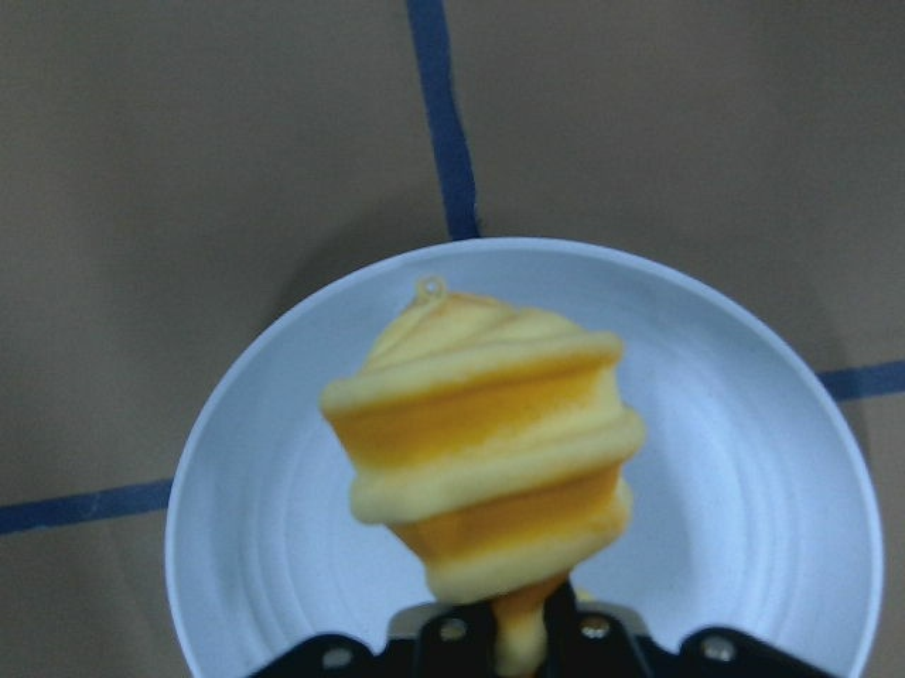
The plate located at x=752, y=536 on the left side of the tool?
no
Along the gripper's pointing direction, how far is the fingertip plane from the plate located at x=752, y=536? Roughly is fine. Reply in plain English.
The axial distance from the jaws to the plate located at x=752, y=536 is 0.03 m.
